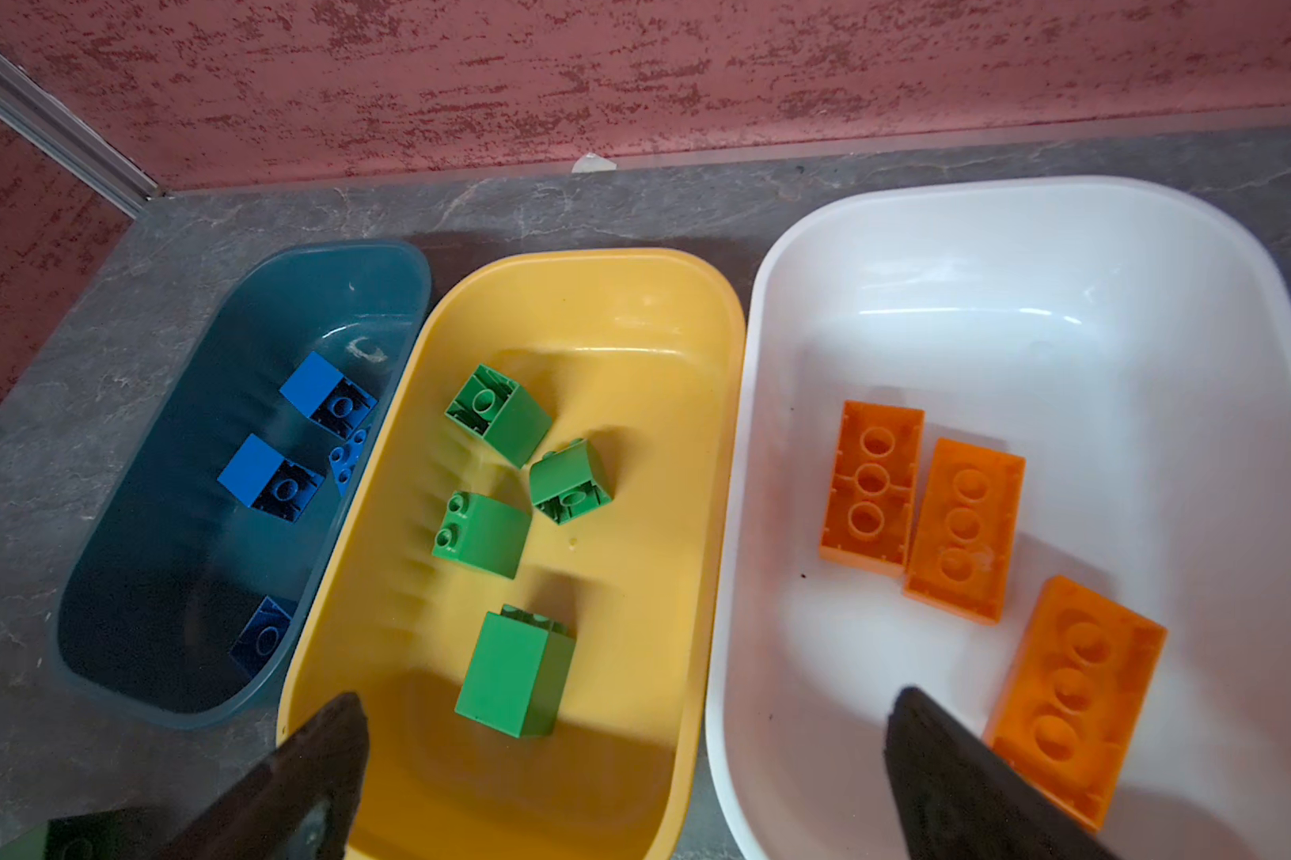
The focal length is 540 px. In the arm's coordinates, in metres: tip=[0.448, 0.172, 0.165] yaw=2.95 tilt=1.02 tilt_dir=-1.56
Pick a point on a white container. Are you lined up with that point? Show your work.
White container: pixel (1073, 315)
Spot straight below the gripper: (695, 736)
Gap right in the image ~ 0.172 m
Gap up in the image ~ 0.152 m
Image right, in the arm's axes = (cos(yaw), sin(yaw)) = (cos(2.95), sin(2.95)) = (-0.982, 0.190)
Image up, in the arm's axes = (-sin(yaw), cos(yaw)) = (-0.190, -0.982)
Move = gap right * image right + gap up * image up = 0.172 * (-0.982, 0.190) + 0.152 * (-0.190, -0.982) = (-0.198, -0.117) m
Target = tip + move = (0.448, 0.172) + (-0.198, -0.117) = (0.250, 0.055) m
Length of the move = sqrt((-0.198)**2 + (-0.117)**2) = 0.230 m
Lined up (within 0.02 m)? 0.230 >= 0.02, so no
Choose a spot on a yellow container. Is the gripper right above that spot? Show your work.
Yellow container: pixel (498, 823)
Spot straight below the gripper: (695, 736)
Gap right in the image ~ -0.093 m
Gap up in the image ~ -0.027 m
Image right, in the arm's axes = (cos(yaw), sin(yaw)) = (cos(2.95), sin(2.95)) = (-0.982, 0.190)
Image up, in the arm's axes = (-sin(yaw), cos(yaw)) = (-0.190, -0.982)
Move = gap right * image right + gap up * image up = -0.093 * (-0.982, 0.190) + (-0.027) * (-0.190, -0.982) = (0.096, 0.009) m
Target = tip + move = (0.448, 0.172) + (0.096, 0.009) = (0.544, 0.181) m
Length of the move = sqrt(0.096**2 + 0.009**2) = 0.096 m
Lined up (within 0.02 m)? 0.096 >= 0.02, so no
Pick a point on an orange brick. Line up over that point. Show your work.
Orange brick: pixel (1089, 651)
Spot straight below the gripper: (695, 736)
Gap right in the image ~ 0.127 m
Gap up in the image ~ 0.023 m
Image right, in the arm's axes = (cos(yaw), sin(yaw)) = (cos(2.95), sin(2.95)) = (-0.982, 0.190)
Image up, in the arm's axes = (-sin(yaw), cos(yaw)) = (-0.190, -0.982)
Move = gap right * image right + gap up * image up = 0.127 * (-0.982, 0.190) + 0.023 * (-0.190, -0.982) = (-0.129, 0.002) m
Target = tip + move = (0.448, 0.172) + (-0.129, 0.002) = (0.319, 0.174) m
Length of the move = sqrt((-0.129)**2 + 0.002**2) = 0.129 m
Lined up to begin with (within 0.02 m)? 0.129 >= 0.02, so no
